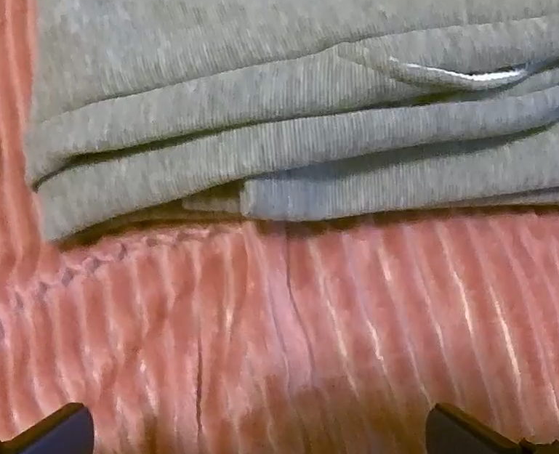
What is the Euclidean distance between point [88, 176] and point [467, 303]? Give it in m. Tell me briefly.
The 3D distance between point [88, 176] and point [467, 303] comes to 0.13 metres.
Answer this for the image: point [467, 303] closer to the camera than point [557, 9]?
No
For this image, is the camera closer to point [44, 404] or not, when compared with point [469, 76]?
No
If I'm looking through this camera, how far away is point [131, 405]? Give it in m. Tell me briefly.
The depth of point [131, 405] is 0.17 metres.
